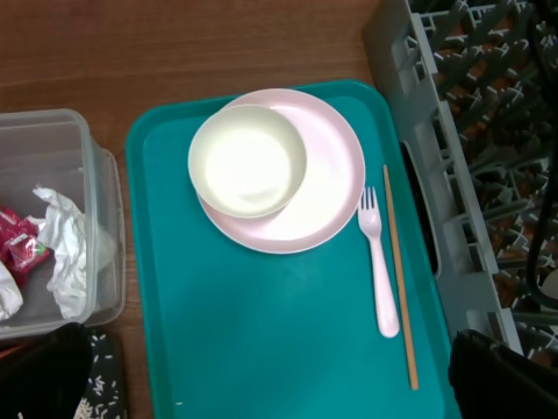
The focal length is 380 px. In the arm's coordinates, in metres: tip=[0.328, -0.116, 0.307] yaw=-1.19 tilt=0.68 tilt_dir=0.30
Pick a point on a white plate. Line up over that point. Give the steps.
White plate: at (292, 231)
Where the gripper would land: (251, 308)
Offset right in the image ~ 0.042 m
Offset up in the image ~ 0.081 m
Image right, in the arm's axes = (cos(yaw), sin(yaw)) = (cos(-1.19), sin(-1.19)) = (0.372, -0.928)
Image up, in the arm's axes = (-sin(yaw), cos(yaw)) = (0.928, 0.372)
Move = offset right * image right + offset up * image up = 0.042 * (0.372, -0.928) + 0.081 * (0.928, 0.372) = (0.091, -0.009) m
Target = tip + move = (0.328, -0.116) + (0.091, -0.009) = (0.419, -0.125) m
Length of the move = sqrt(0.091**2 + (-0.009)**2) = 0.091 m
Lined up to begin with (within 0.02 m)? 0.091 >= 0.02, so no
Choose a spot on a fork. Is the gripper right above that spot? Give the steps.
Fork: at (370, 220)
Where the gripper would land: (251, 308)
Offset right in the image ~ 0.127 m
Offset up in the image ~ 0.094 m
Image right, in the arm's axes = (cos(yaw), sin(yaw)) = (cos(-1.19), sin(-1.19)) = (0.372, -0.928)
Image up, in the arm's axes = (-sin(yaw), cos(yaw)) = (0.928, 0.372)
Move = offset right * image right + offset up * image up = 0.127 * (0.372, -0.928) + 0.094 * (0.928, 0.372) = (0.134, -0.083) m
Target = tip + move = (0.328, -0.116) + (0.134, -0.083) = (0.462, -0.199) m
Length of the move = sqrt(0.134**2 + (-0.083)**2) = 0.158 m
Lined up (within 0.02 m)? 0.158 >= 0.02, so no
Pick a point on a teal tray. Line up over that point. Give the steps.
Teal tray: at (269, 349)
Where the gripper would land: (251, 308)
Offset right in the image ~ 0.019 m
Offset up in the image ~ -0.041 m
Image right, in the arm's axes = (cos(yaw), sin(yaw)) = (cos(-1.19), sin(-1.19)) = (0.372, -0.928)
Image up, in the arm's axes = (-sin(yaw), cos(yaw)) = (0.928, 0.372)
Move = offset right * image right + offset up * image up = 0.019 * (0.372, -0.928) + (-0.041) * (0.928, 0.372) = (-0.031, -0.033) m
Target = tip + move = (0.328, -0.116) + (-0.031, -0.033) = (0.297, -0.149) m
Length of the move = sqrt((-0.031)**2 + (-0.033)**2) = 0.045 m
Lined up to begin with (within 0.02 m)? 0.045 >= 0.02, so no
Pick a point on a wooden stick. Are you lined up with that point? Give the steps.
Wooden stick: at (388, 191)
Where the gripper would land: (251, 308)
Offset right in the image ~ 0.152 m
Offset up in the image ~ 0.129 m
Image right, in the arm's axes = (cos(yaw), sin(yaw)) = (cos(-1.19), sin(-1.19)) = (0.372, -0.928)
Image up, in the arm's axes = (-sin(yaw), cos(yaw)) = (0.928, 0.372)
Move = offset right * image right + offset up * image up = 0.152 * (0.372, -0.928) + 0.129 * (0.928, 0.372) = (0.176, -0.093) m
Target = tip + move = (0.328, -0.116) + (0.176, -0.093) = (0.504, -0.209) m
Length of the move = sqrt(0.176**2 + (-0.093)**2) = 0.199 m
Lined up (within 0.02 m)? 0.199 >= 0.02, so no
